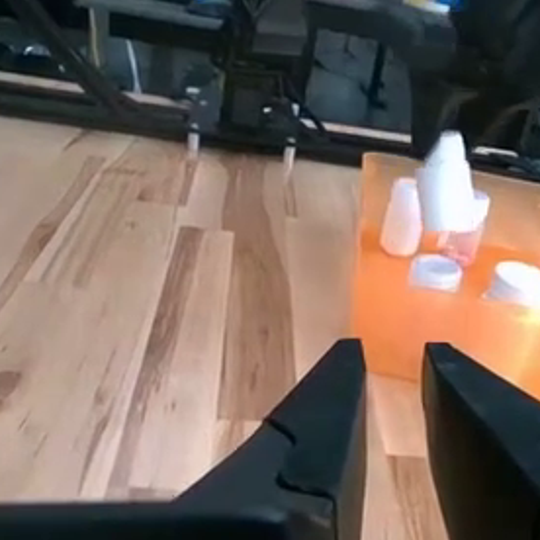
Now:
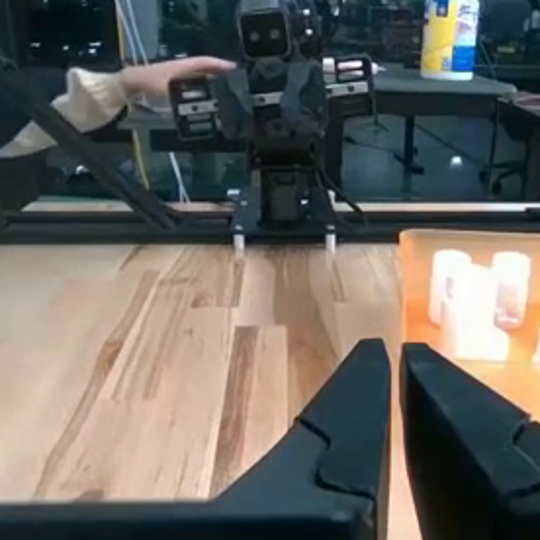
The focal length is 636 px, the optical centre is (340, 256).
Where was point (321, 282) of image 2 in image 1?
[275, 194]
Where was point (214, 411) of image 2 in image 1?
[148, 308]
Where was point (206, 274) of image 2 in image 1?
[155, 169]
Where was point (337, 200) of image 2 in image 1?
[300, 115]
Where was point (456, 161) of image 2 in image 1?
hidden
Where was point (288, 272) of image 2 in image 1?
[241, 180]
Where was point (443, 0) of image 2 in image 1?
out of view
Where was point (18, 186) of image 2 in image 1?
out of view
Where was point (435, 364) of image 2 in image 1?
on the gripper
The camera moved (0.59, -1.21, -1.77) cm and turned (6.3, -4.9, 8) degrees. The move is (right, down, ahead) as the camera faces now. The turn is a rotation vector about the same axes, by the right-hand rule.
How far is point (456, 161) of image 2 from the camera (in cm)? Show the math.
Same point in image 1: hidden, so can't triangulate
Depth: about 336.1 cm
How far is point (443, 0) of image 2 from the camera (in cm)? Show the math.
Same point in image 1: out of view, so can't triangulate
Depth: about 128.4 cm
